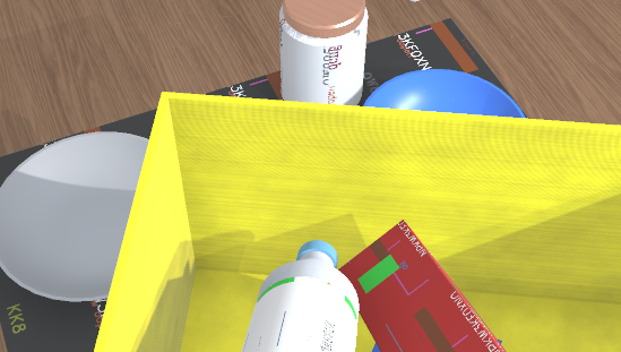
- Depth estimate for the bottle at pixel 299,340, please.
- I'd say 524 millimeters.
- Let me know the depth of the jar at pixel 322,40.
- Maybe 809 millimeters.
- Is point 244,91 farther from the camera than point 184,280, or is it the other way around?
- Farther: point 244,91
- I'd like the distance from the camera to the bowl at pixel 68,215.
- I'd estimate 821 millimeters.
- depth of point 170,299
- 684 millimeters.
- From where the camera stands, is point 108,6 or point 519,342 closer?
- Closer: point 519,342
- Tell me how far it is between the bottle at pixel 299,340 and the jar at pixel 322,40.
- That's roughly 356 millimeters.
